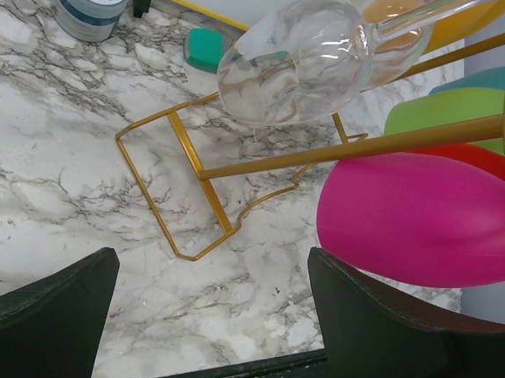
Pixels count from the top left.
Question: Someone facing the camera is told to glance toward the pink bowl seen at (411, 218). With 12 o'clock straight ahead, should they glance nearer 9 o'clock or 3 o'clock?
Answer: 9 o'clock

Question: If arms enter from the left and right edges of the photo and the nearer arm always does the grasp, should the right arm take the pink bowl seen at (411, 218)?
Answer: yes

